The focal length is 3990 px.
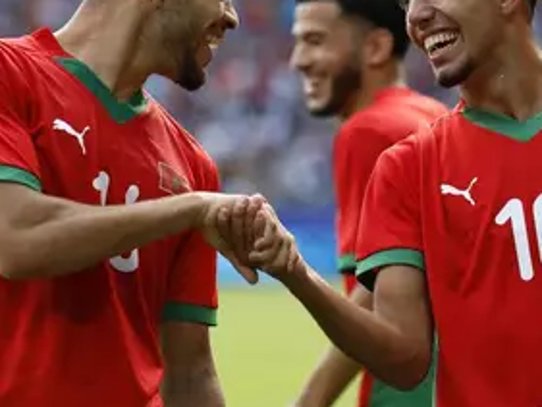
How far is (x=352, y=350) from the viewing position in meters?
8.56

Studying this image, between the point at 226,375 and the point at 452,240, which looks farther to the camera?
the point at 226,375

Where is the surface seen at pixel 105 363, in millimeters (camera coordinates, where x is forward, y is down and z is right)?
(8288, 333, -345)

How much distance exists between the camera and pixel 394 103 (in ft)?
42.8

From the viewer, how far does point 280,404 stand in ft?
101

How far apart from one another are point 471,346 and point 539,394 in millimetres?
202

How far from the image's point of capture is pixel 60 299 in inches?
322

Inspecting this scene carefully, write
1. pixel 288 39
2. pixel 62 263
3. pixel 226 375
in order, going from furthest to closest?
pixel 288 39
pixel 226 375
pixel 62 263

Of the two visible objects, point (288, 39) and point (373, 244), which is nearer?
point (373, 244)

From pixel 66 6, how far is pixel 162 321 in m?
63.6

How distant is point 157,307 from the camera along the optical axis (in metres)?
8.78

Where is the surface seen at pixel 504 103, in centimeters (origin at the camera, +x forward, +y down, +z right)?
(889, -22, 52)

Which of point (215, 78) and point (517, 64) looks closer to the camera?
point (517, 64)

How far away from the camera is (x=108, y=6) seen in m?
8.77

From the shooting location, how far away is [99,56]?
8.71m

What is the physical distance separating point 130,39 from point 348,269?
3432mm

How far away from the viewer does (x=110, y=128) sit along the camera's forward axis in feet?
28.1

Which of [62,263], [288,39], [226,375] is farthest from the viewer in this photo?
[288,39]

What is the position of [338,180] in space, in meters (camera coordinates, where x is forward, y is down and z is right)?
(12.58, -0.07, 0.21)

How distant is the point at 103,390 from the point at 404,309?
2.52ft

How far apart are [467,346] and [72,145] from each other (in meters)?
0.95

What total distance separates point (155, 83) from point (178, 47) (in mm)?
55476

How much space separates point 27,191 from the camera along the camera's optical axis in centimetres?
792
